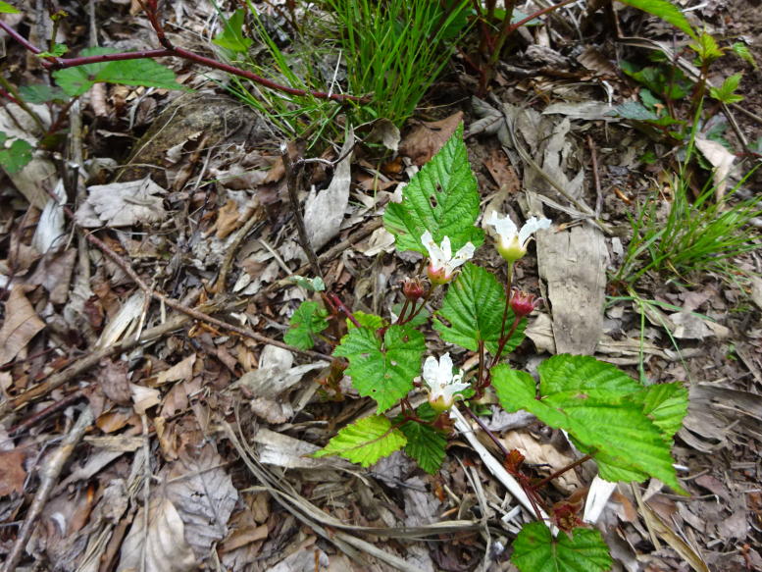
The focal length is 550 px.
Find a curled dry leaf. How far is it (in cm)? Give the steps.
Location: (201, 495)
Opposite edges: (193, 445), (208, 552)
Apparent span = sqrt((208 - 193)^2 + (552 - 445)^2) = 108 px
True span ≈ 6.3 cm
Depth = focal length * true span / apparent span = 550 * 6.3 / 108 = 32.1 cm
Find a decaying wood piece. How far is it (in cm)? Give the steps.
Location: (575, 286)
Opposite edges: (571, 229), (580, 353)
Apparent span = sqrt((580 - 571)^2 + (353 - 229)^2) = 124 px
True span ≈ 8.1 cm
Depth = focal length * true span / apparent span = 550 * 8.1 / 124 = 35.9 cm
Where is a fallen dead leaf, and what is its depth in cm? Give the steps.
Location: (330, 200)
Opposite edges: (313, 247), (353, 131)
Apparent span = sqrt((353 - 313)^2 + (247 - 131)^2) = 123 px
True span ≈ 8.7 cm
Depth = focal length * true span / apparent span = 550 * 8.7 / 123 = 38.9 cm
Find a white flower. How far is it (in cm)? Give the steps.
Location: (442, 382)
Opposite edges: (434, 357), (447, 408)
Apparent span = sqrt((447 - 434)^2 + (408 - 357)^2) = 53 px
True span ≈ 2.5 cm
Depth = focal length * true span / apparent span = 550 * 2.5 / 53 = 25.9 cm
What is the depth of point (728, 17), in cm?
45.6
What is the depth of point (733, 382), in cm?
33.4
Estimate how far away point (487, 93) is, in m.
0.425
